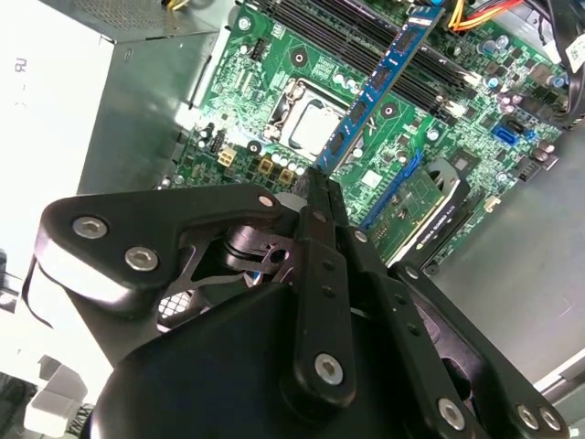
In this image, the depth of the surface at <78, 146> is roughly 143 mm.
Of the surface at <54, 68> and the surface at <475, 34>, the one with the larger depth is the surface at <475, 34>.
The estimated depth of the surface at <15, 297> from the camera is 180 mm.
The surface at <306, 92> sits 259 mm from the camera.
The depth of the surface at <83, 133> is 141 mm.
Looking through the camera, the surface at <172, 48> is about 181 mm away.
